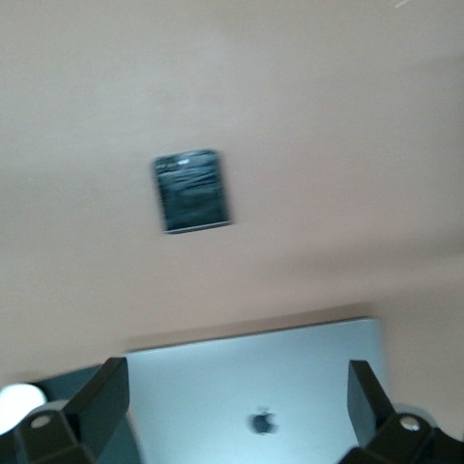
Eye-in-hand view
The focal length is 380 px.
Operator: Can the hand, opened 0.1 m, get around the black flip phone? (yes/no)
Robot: yes
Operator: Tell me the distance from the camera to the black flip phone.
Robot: 0.418 m
